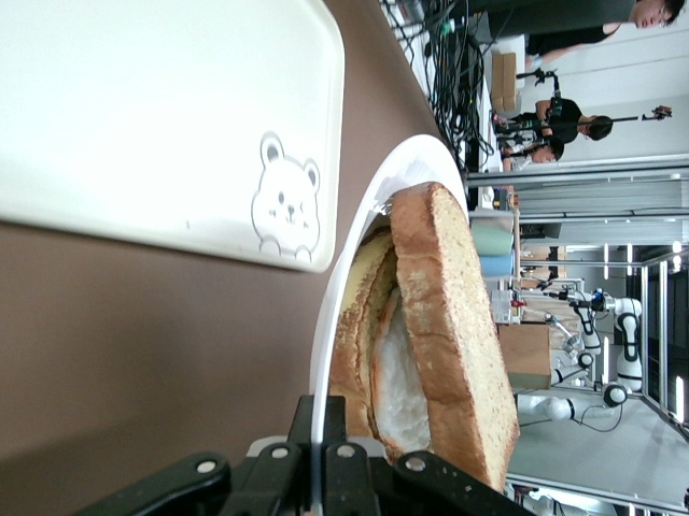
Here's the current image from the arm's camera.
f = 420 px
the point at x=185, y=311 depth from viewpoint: 27 centimeters
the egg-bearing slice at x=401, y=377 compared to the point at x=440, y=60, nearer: The egg-bearing slice at x=401, y=377
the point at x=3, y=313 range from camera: 17 centimeters
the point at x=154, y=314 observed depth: 24 centimeters
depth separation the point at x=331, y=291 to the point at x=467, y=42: 92 centimeters
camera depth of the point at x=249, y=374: 33 centimeters
